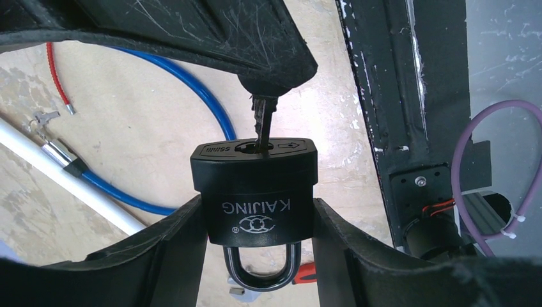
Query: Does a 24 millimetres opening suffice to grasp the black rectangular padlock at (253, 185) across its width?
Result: no
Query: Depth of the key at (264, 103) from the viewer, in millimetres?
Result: 116 millimetres
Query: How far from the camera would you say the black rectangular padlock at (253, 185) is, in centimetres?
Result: 11.8 centimetres
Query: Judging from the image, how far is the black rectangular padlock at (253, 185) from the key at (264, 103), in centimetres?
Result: 3.5 centimetres
